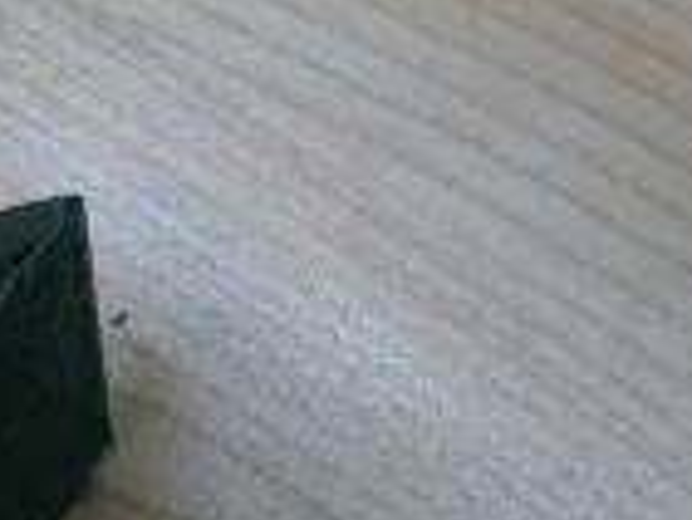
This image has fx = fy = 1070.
Query: Find the depth of the point at (130, 493). Measure in mm.
Result: approximately 101 millimetres
Query: The point at (365, 144) — depth in mm?
Result: approximately 113 millimetres
Query: distance the point at (429, 345) and the point at (130, 493)
Measure in mm.
Result: approximately 30 millimetres
